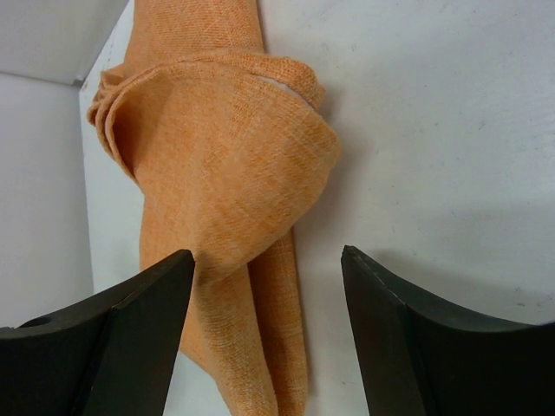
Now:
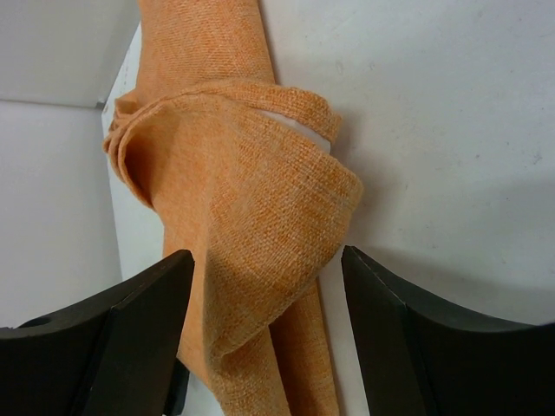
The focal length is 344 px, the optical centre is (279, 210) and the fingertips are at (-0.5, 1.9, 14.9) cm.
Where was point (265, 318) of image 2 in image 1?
[251, 251]
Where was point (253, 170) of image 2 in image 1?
[246, 126]
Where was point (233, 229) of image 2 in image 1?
[225, 177]
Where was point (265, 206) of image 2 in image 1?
[257, 155]
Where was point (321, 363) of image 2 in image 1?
[292, 314]
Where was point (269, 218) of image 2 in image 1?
[260, 164]
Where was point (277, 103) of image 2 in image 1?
[271, 69]
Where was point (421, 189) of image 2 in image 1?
[390, 153]
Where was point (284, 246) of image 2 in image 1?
[271, 188]
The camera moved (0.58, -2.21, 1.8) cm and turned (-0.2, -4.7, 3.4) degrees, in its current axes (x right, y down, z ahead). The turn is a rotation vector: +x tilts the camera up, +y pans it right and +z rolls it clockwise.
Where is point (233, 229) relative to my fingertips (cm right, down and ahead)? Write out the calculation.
Same point in image 1: (225, 177)
Lens distortion: small
Corrected for the turn = (225, 177) rotated by (0.2, 4.7, -3.4) degrees = (252, 179)
Parallax in y = 179 - 229 = -50 px
Pixels from centre = 179 - 210 = -31 px
Depth = (focal length · move down - pixels from centre · move ahead) / parallax = (344 · (-2.21) - (-31) · 1.8) / (-50) = (-760.24 - (-55.8)) / (-50) = -704.44 / (-50) = 14.1 cm
Right of the camera = (x - centre x) · depth / focal length = (233 - 279) · 14.1 / 344 = -1.9 cm
Down from the camera = (y - centre y) · depth / focal length = (229 - 210) · 14.1 / 344 = 0.8 cm
Offset = (right, down, depth) - fingertips = (-1.9, 0.8, 14.1) - (-0.5, 1.9, 14.9) = (-1.4, -1.1, -0.8) cm
Is that point where the fingertips would close? maybe
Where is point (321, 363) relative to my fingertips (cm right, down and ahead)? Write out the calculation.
Same point in image 1: (292, 314)
Lens distortion: small
Corrected for the turn = (292, 314) rotated by (0.2, 4.7, -3.4) degrees = (327, 312)
Parallax in y = 312 - 363 = -51 px
Pixels from centre = 312 - 210 = 102 px
Depth = (focal length · move down - pixels from centre · move ahead) / parallax = (344 · (-2.21) - 102 · 1.8) / (-51) = (-760.24 - 183.6) / (-51) = -943.84 / (-51) = 18.5 cm
Right of the camera = (x - centre x) · depth / focal length = (321 - 279) · 18.5 / 344 = 2.3 cm
Down from the camera = (y - centre y) · depth / focal length = (363 - 210) · 18.5 / 344 = 8.2 cm
Offset = (right, down, depth) - fingertips = (2.3, 8.2, 18.5) - (-0.5, 1.9, 14.9) = (2.8, 6.3, 3.6) cm
Is that point where the fingertips would close? no
